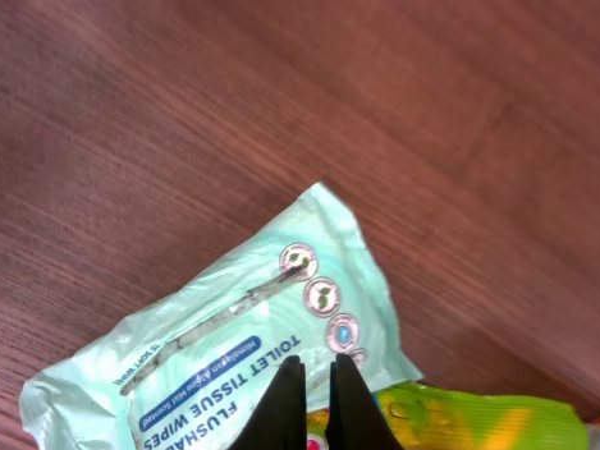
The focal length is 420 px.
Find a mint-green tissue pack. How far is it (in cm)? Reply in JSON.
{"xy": [154, 395], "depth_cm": 14.1}
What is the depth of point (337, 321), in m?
0.159
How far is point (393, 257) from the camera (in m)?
0.186
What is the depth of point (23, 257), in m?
0.153
